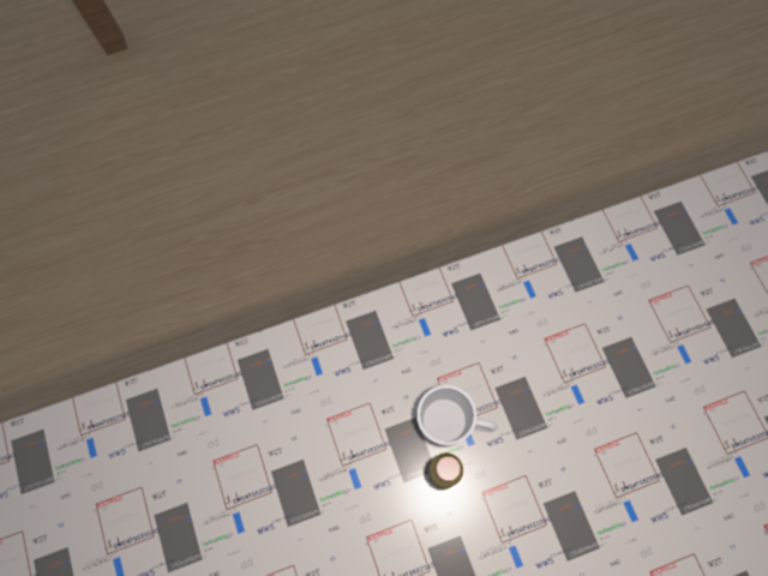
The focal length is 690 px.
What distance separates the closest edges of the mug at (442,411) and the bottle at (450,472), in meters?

Approximately 0.011 meters

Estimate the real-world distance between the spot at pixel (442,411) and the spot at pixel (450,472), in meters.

Approximately 0.142 meters

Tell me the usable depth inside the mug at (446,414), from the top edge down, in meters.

Approximately 0.064 meters

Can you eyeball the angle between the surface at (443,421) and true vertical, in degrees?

Approximately 90°

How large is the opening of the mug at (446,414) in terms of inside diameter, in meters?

Approximately 0.076 meters

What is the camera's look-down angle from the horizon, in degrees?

Approximately 72°

